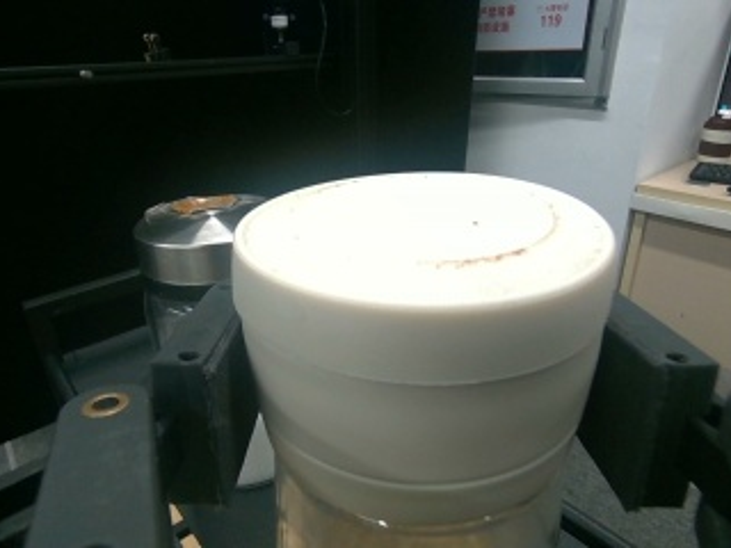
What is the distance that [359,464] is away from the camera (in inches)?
2.73

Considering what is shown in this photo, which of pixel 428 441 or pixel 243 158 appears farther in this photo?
pixel 243 158

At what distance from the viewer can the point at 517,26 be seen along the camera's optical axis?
127.6cm

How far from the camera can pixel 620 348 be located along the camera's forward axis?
80mm

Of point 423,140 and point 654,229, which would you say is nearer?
point 654,229

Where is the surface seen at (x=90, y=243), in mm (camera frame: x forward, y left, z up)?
(1128, 630, 71)

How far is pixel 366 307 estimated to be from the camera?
6.0 centimetres

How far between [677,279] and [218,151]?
3.883 feet

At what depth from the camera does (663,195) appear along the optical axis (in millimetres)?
1164

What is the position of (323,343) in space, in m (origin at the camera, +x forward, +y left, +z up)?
(0.064, 0.005, -0.009)

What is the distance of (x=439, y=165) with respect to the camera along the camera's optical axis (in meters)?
1.422

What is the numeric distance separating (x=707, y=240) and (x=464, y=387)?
1.340 metres

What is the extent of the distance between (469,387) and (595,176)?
1.356 meters

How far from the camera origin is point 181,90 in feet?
3.765

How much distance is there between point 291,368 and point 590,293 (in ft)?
0.135

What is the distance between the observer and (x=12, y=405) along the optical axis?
1144 mm

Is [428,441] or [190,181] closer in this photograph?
[428,441]

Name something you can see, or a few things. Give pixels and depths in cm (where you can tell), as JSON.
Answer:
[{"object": "white lid", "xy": [426, 332], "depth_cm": 6.0}, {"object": "held jar", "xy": [193, 234]}]
